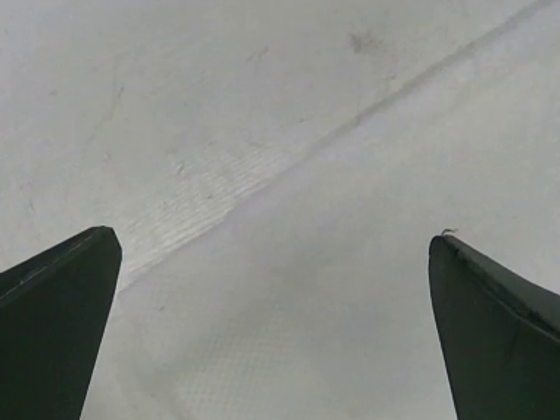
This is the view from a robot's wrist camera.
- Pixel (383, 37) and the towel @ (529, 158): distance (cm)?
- Roughly 11.4 centimetres in a straight line.
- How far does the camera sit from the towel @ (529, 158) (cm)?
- Somewhere near 34.2 centimetres.
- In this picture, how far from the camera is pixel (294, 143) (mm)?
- The depth is 342 millimetres.
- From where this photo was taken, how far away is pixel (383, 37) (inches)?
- Estimated at 13.7 inches.
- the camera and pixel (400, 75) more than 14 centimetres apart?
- yes
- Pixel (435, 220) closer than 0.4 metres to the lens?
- yes
